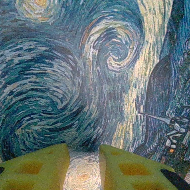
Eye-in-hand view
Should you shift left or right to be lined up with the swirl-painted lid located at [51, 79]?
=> Left
